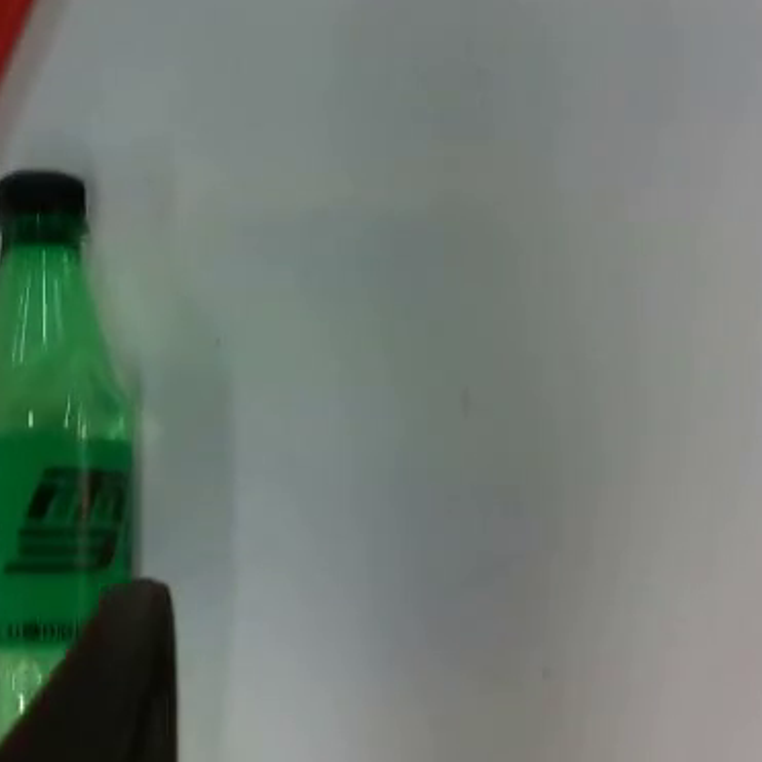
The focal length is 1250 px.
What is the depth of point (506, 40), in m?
0.440
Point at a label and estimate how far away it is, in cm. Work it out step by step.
Location: (31, 535)
Edges: (29, 648), (35, 434)
Size in the image = √((35 − 29)² + (648 − 434)²) = 214 px
Physical size ≈ 6.1 cm
Depth = focal length × physical size / size in the image = 1250 × 6.1 / 214 = 35.6 cm
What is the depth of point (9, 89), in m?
0.454
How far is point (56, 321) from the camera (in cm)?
39.7
